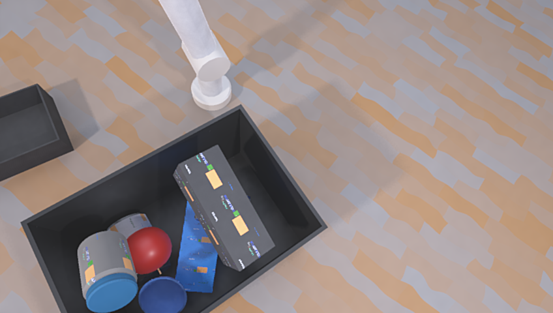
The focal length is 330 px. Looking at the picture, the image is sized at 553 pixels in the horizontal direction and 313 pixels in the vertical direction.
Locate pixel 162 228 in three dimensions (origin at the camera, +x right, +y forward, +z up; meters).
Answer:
(-0.246, 0.704, -0.155)

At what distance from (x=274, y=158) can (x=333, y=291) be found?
13.47 inches

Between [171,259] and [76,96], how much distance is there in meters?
0.458

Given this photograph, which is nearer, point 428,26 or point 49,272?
point 49,272

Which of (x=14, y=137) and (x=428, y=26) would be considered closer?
(x=14, y=137)

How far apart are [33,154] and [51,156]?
0.127 feet

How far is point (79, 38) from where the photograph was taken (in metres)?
0.848

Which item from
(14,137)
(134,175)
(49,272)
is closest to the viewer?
(49,272)

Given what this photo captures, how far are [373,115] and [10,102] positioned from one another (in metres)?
0.857

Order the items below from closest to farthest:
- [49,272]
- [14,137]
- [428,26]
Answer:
[49,272] → [14,137] → [428,26]

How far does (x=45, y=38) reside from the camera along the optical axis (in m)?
0.838

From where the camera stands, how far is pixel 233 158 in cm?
77.4

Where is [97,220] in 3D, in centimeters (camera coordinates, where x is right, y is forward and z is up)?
(-33.9, 62.0, -12.1)

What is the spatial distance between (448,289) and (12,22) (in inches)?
49.03

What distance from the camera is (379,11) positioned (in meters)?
0.984

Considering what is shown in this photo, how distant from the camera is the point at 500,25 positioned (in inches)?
39.90

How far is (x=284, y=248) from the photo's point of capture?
28.16 inches

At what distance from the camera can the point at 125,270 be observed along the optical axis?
463 mm

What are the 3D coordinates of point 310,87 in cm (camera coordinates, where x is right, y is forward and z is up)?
(9.1, 86.8, 18.4)

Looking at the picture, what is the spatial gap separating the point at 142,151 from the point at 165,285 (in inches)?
12.52

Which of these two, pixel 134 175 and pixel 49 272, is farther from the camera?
pixel 134 175

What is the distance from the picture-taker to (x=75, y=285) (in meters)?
0.509

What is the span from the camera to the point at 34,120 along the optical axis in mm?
757
